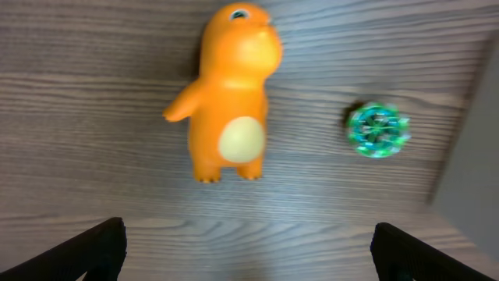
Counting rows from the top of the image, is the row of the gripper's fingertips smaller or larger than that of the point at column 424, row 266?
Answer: smaller
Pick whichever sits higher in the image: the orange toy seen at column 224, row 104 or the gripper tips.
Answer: the orange toy seen at column 224, row 104
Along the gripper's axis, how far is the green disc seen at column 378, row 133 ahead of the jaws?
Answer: 13.9 cm
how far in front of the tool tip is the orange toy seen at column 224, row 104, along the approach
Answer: 11.0 cm
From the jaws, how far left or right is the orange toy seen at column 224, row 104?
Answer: left by 1.9 cm
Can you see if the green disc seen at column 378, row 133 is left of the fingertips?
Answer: no
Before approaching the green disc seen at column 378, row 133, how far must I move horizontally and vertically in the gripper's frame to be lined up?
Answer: right by 11.7 cm and down by 2.3 cm
